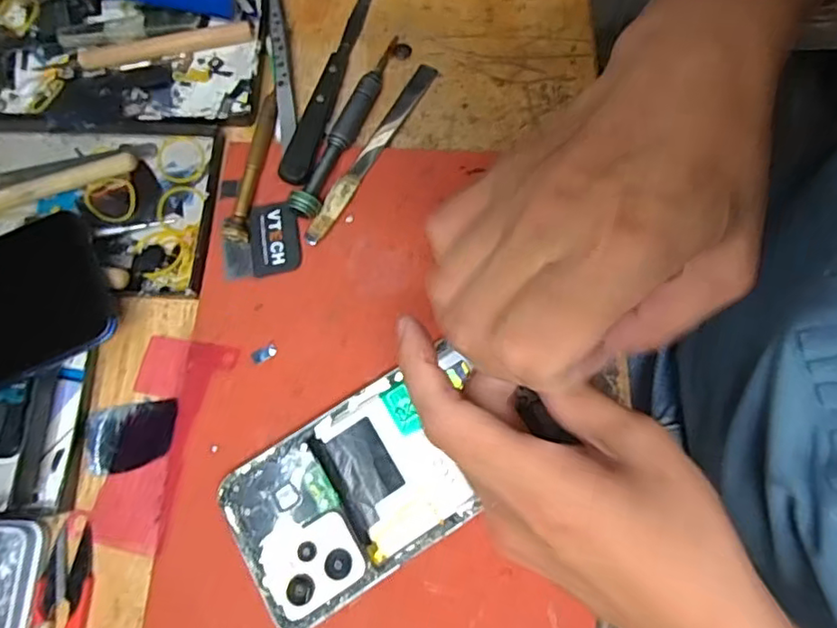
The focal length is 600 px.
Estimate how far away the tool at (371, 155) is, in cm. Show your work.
Opposite edges: (429, 67), (307, 244)
Actual size parallel to the image plane ≈ 12.1 cm
Apparent size = √((429 − 307)² + (244 − 67)²) = 215 px
Depth = focal length × actual size ÷ apparent size = 600 × 12.1 ÷ 215 = 33.8 cm
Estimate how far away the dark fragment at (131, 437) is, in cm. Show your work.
Opposite edges: (85, 437), (173, 437)
Actual size parallel to the image plane ≈ 4.4 cm
Apparent size = 173 − 85 = 88 px
Depth = focal length × actual size ÷ apparent size = 600 × 4.4 ÷ 88 = 30.0 cm
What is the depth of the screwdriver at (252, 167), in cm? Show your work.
Opposite edges: (271, 91), (233, 241)
Actual size parallel to the image plane ≈ 8.5 cm
Apparent size = √((271 − 233)² + (241 − 91)²) = 155 px
Depth = focal length × actual size ÷ apparent size = 600 × 8.5 ÷ 155 = 32.9 cm
